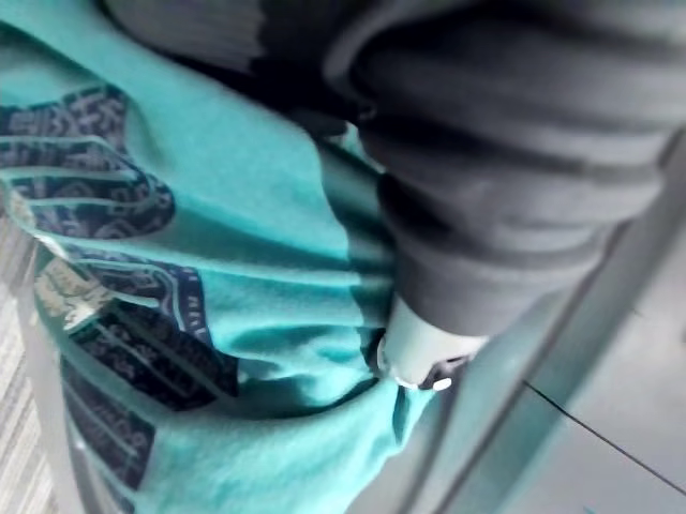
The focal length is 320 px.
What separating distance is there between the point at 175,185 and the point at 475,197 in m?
0.07

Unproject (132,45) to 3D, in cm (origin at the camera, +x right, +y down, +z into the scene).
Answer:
(-4.3, -4.3, 6.3)

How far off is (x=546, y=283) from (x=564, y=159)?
0.111 ft

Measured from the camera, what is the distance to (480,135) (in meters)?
0.08

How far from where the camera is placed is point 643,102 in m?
0.08

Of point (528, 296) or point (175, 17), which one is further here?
point (528, 296)

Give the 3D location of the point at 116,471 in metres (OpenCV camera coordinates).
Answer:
(-0.069, 0.061, 0.094)

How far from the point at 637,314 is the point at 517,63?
0.336ft

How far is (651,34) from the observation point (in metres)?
0.06

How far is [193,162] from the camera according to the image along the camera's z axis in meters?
0.07

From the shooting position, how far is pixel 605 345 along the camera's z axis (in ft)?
0.41

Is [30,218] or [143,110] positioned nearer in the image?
[143,110]

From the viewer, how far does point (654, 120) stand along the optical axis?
0.09 meters

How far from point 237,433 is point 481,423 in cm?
10.7

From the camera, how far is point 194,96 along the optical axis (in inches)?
2.58

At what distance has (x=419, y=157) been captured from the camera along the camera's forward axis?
0.243 feet

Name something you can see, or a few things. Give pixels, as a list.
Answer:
- teal garment (237,278)

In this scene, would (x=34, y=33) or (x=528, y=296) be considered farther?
(x=528, y=296)
